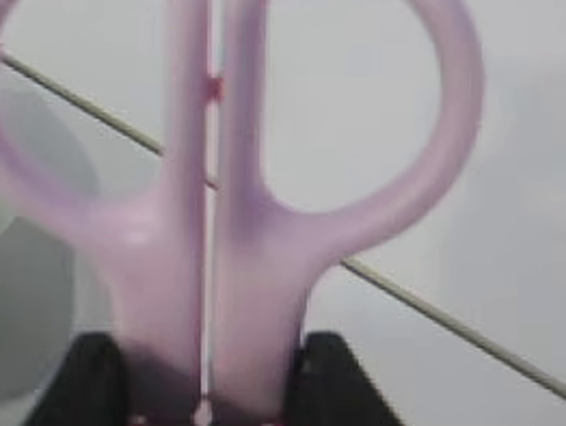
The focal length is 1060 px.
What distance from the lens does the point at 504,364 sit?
349 mm

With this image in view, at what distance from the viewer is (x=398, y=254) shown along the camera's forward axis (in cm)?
37.4

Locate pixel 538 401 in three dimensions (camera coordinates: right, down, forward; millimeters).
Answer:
(79, 58, 341)

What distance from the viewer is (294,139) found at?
40.5 cm

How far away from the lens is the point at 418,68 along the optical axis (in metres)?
0.414

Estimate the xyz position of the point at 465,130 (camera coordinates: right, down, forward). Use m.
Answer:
(0.019, -0.009, 0.111)

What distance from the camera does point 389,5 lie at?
43.1cm

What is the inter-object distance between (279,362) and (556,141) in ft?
0.967

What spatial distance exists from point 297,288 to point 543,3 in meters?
0.338

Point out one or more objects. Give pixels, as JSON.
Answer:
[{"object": "pink scissors", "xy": [210, 117]}]

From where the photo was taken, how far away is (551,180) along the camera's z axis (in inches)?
14.97

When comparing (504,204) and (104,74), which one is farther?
(104,74)

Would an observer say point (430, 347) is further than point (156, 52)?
No

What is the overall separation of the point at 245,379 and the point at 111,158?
1.014 feet

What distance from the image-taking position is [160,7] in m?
0.450

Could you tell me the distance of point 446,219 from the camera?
37.8cm

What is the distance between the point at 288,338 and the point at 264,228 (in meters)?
0.012
